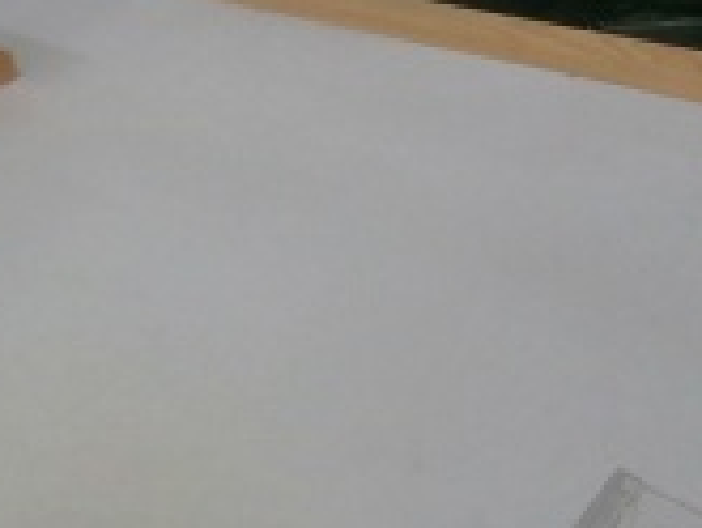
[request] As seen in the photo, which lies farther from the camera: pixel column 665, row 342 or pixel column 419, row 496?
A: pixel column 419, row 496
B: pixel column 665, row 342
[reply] B
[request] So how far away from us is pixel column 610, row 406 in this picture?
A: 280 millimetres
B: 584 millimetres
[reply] A
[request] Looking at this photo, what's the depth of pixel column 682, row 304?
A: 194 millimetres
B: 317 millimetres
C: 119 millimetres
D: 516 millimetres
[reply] B
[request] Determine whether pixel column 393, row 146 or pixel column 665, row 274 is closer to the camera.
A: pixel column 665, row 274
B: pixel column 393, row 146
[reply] A
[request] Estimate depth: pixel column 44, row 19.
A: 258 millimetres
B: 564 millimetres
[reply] B
